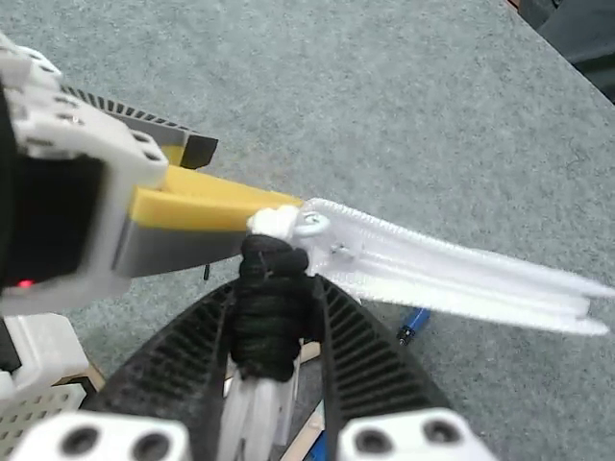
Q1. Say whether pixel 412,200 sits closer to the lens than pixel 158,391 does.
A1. no

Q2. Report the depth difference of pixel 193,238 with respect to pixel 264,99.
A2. -26.3cm

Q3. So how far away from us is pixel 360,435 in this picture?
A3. 7.5cm

